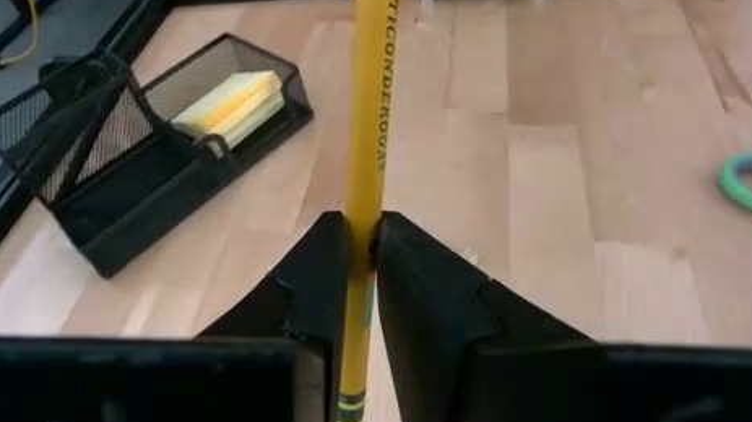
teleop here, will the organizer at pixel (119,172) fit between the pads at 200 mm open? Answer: yes
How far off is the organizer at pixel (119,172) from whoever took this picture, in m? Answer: 0.405 m
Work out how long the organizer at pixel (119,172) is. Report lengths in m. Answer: 0.209 m
